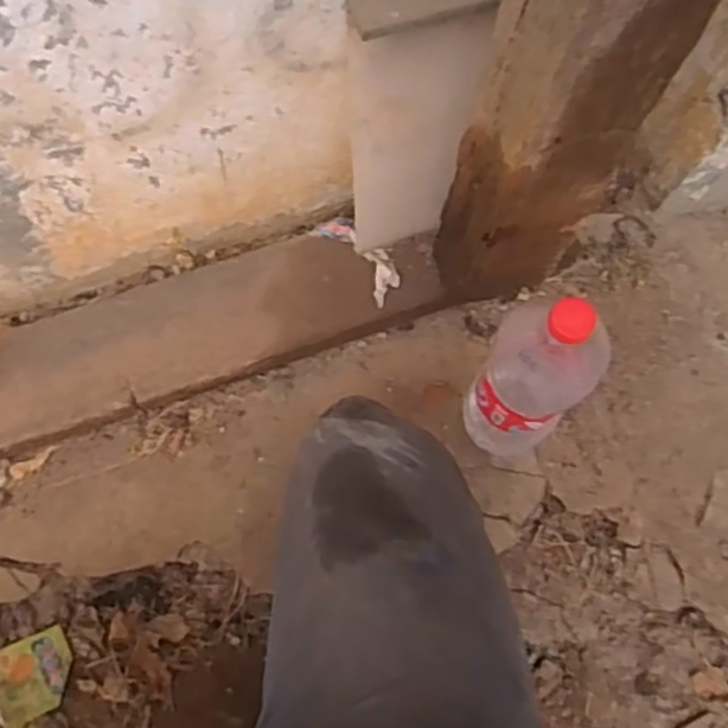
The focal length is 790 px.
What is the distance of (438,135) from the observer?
2.359 feet

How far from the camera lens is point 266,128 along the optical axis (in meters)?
0.68

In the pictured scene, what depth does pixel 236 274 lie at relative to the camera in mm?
825

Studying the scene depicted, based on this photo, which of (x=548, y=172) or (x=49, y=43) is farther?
(x=548, y=172)

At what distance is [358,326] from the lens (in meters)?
0.83

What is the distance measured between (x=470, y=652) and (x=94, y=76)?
0.47 m

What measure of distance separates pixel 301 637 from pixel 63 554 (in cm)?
34.5

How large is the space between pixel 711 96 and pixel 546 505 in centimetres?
44.4

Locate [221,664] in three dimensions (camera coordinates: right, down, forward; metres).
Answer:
(-0.149, 0.313, 0.827)

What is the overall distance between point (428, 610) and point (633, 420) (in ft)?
1.40

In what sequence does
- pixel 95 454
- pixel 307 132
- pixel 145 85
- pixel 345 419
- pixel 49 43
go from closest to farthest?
pixel 49 43 < pixel 145 85 < pixel 345 419 < pixel 307 132 < pixel 95 454

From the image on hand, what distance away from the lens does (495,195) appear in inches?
24.19

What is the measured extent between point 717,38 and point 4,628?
3.000 ft

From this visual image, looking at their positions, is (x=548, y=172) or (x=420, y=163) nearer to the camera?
(x=548, y=172)

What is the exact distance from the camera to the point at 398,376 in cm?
86.9

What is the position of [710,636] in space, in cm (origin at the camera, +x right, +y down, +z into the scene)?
(35.5, 27.9, 82.3)

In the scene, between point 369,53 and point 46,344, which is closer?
point 369,53

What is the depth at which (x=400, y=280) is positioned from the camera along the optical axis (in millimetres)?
828

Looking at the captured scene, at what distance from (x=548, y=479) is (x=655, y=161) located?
0.38 meters

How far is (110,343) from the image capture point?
2.598ft

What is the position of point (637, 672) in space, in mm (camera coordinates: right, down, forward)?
(283, 321, 834)

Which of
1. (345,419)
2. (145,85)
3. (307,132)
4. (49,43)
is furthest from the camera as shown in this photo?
(307,132)

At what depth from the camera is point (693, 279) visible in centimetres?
91.8
